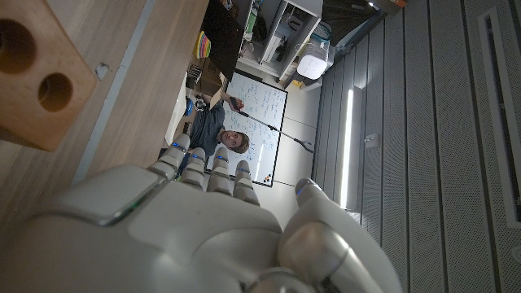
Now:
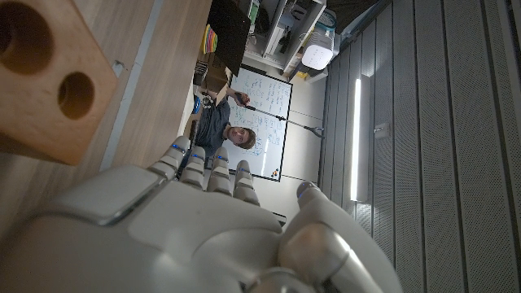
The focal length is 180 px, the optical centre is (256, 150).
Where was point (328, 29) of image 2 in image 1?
[323, 41]
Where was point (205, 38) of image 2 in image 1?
[198, 44]
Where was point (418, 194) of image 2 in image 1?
[404, 203]
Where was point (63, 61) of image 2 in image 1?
[45, 64]
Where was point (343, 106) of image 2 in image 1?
[336, 115]
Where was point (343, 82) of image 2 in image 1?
[337, 92]
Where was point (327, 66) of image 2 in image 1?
[322, 76]
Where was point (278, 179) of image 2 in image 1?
[270, 185]
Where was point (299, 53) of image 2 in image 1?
[295, 62]
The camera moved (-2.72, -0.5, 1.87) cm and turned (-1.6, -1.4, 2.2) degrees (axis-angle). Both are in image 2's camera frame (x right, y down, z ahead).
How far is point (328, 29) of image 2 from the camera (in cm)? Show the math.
Same point in image 1: (323, 41)
Lens distortion: small, but non-square pixels can throw off triangulation
Estimated depth: about 195.0 cm
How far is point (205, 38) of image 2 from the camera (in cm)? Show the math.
Same point in image 1: (198, 44)
Lens distortion: small, but non-square pixels can throw off triangulation
Estimated depth: about 57.8 cm
